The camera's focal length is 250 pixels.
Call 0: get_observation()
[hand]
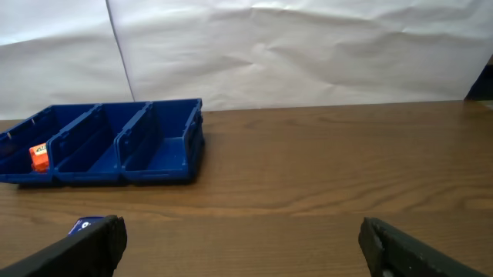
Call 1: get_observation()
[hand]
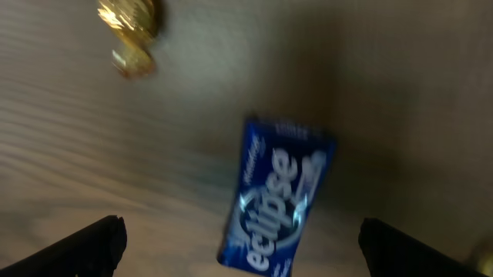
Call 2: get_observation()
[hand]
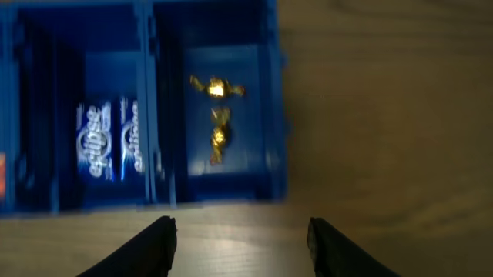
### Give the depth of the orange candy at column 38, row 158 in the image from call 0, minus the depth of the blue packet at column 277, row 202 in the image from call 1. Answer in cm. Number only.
26

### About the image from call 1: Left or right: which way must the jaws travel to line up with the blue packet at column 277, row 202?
right

